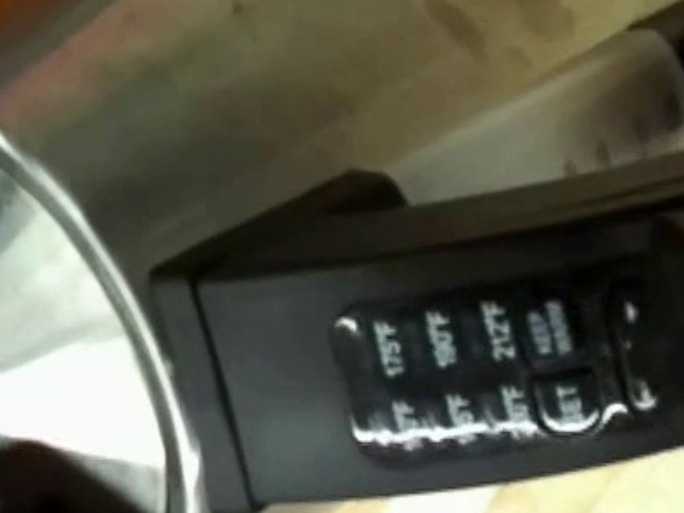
Input: what depth is the spot at (92, 78) at
Output: 22.8 centimeters
Input: How far is the spot at (76, 344) away from the spot at (92, 78)?
Output: 5.0 centimeters
Input: Is the separation between the spot at (225, 316) and the camera under 50 centimeters? Yes or no?
Output: yes
